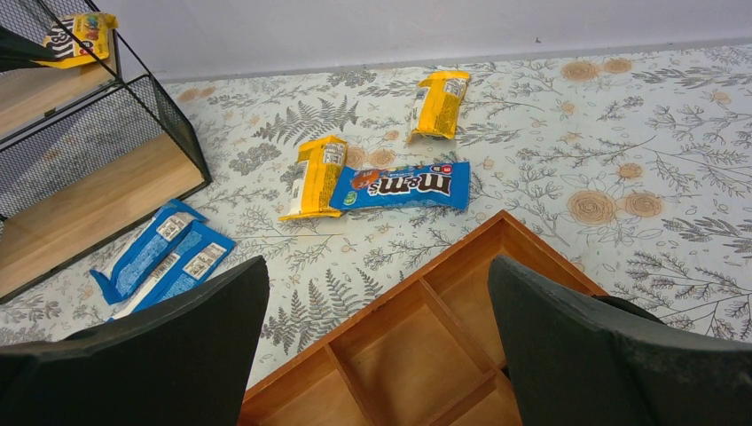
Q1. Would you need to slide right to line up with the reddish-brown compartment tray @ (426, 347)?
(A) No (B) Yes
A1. (B)

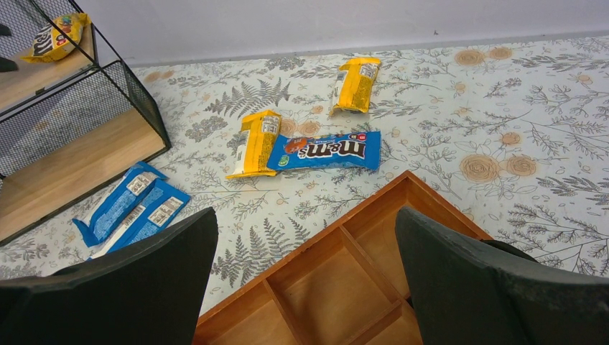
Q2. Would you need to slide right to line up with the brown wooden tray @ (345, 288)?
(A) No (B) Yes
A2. (B)

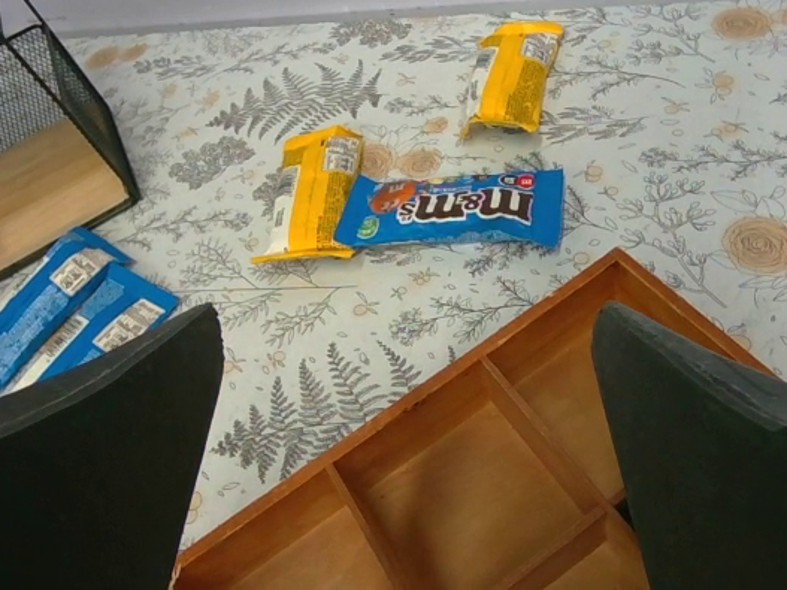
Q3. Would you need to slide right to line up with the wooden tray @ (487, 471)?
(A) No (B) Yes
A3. (B)

